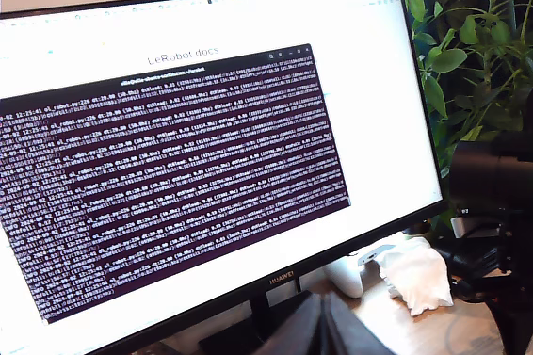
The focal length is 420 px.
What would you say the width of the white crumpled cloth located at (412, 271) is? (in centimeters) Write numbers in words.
nine centimetres
